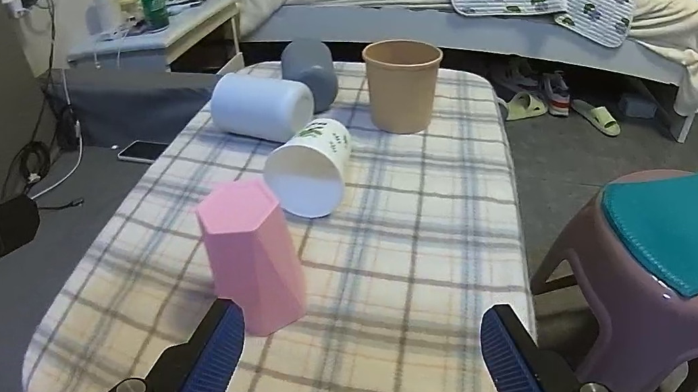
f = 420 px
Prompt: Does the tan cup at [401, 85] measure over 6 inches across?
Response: nope

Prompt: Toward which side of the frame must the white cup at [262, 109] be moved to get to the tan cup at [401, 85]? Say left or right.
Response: right

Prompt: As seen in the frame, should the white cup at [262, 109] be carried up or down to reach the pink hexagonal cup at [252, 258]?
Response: down

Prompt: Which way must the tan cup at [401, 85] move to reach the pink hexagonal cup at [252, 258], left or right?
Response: left

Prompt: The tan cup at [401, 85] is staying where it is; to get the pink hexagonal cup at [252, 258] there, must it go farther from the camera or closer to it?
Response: farther

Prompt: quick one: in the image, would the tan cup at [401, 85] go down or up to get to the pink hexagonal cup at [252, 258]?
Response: down

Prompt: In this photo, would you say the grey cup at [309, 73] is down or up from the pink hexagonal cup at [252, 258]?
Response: up

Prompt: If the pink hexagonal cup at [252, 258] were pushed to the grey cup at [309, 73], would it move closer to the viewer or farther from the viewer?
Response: farther

